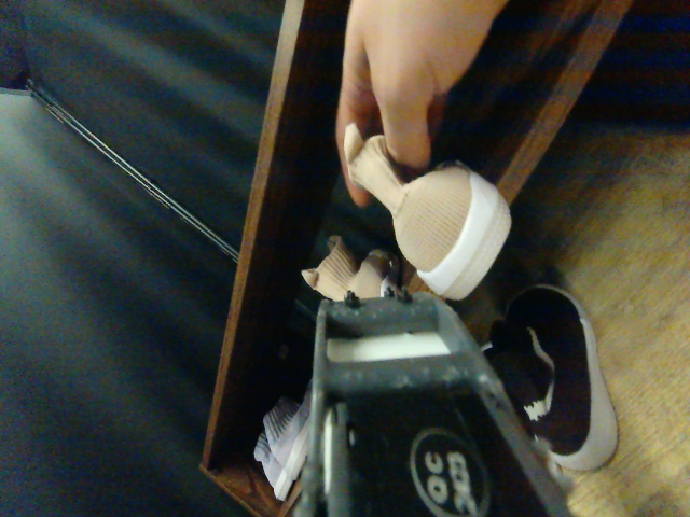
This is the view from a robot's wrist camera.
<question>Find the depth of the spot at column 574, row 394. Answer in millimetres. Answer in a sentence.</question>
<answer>Along the camera's viewing axis, the spot at column 574, row 394 is 181 mm out.</answer>
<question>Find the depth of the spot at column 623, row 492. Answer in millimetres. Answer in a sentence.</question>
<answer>Looking through the camera, the spot at column 623, row 492 is about 135 mm away.</answer>
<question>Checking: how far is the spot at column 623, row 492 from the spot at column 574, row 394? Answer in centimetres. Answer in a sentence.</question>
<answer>The straight-line distance between the spot at column 623, row 492 and the spot at column 574, row 394 is 5.3 cm.</answer>
